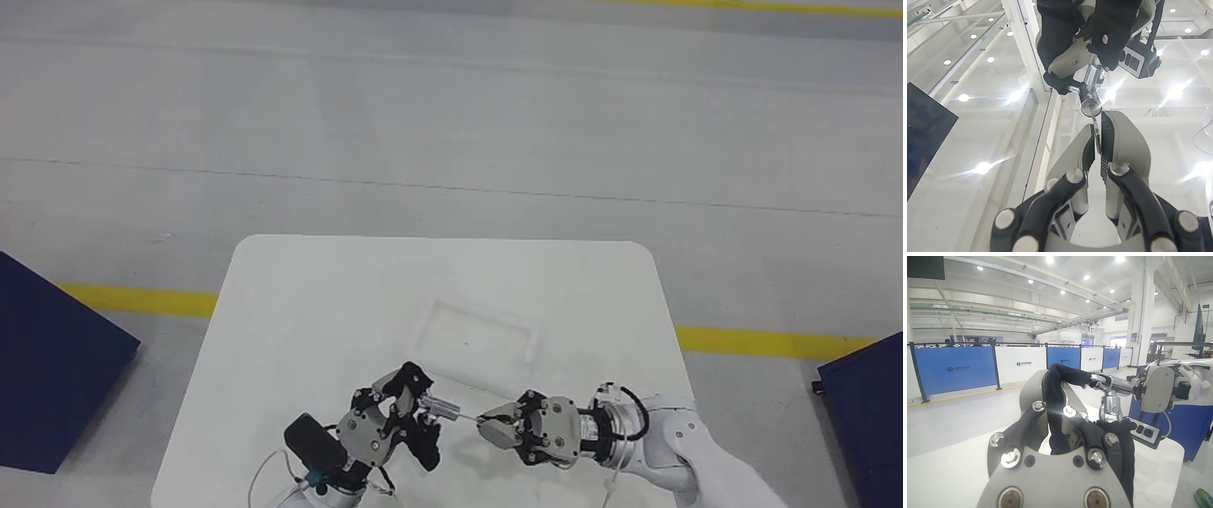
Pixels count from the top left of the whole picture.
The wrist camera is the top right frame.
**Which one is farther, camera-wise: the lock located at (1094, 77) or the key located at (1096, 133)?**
The lock.

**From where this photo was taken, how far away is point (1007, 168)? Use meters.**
3.889 m.

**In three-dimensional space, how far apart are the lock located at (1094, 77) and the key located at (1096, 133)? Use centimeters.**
6.9 cm.

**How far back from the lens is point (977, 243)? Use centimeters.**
305.9 cm.

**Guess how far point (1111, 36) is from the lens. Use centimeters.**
12.4 cm.

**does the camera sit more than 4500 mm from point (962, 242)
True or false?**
False.

